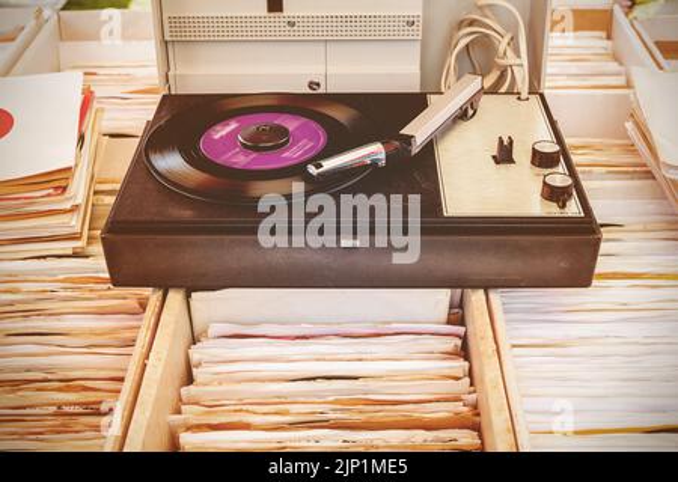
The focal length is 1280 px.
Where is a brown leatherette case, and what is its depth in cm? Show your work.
Location: (238, 256)
Opposite edges: (107, 225), (600, 234)
Size in pixels = √((600 - 107)² + (234 - 225)²) = 493 px
Physical size ≈ 34.1 cm
Depth = focal length · physical size / size in pixels = 1280 · 34.1 / 493 = 88.5 cm
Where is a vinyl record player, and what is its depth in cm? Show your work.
Location: (451, 179)
Opposite edges: (121, 193), (586, 202)
Size in pixels = √((586 - 121)² + (202 - 193)²) = 465 px
Physical size ≈ 33.0 cm
Depth = focal length · physical size / size in pixels = 1280 · 33.0 / 465 = 90.8 cm
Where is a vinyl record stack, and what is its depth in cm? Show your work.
Location: (329, 387)
Opposite edges: (181, 390), (470, 387)
Size in pixels = √((470 - 181)² + (390 - 387)²) = 289 px
Physical size ≈ 20.1 cm
Depth = focal length · physical size / size in pixels = 1280 · 20.1 / 289 = 89.0 cm
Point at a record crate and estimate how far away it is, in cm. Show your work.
Location: (178, 377)
Opposite edges: (142, 380), (510, 374)
Size in pixels = √((510 - 142)² + (380 - 374)²) = 368 px
Physical size ≈ 24.8 cm
Depth = focal length · physical size / size in pixels = 1280 · 24.8 / 368 = 86.3 cm
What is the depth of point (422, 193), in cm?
91.2
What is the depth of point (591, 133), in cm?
114.5
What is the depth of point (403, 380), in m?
0.892
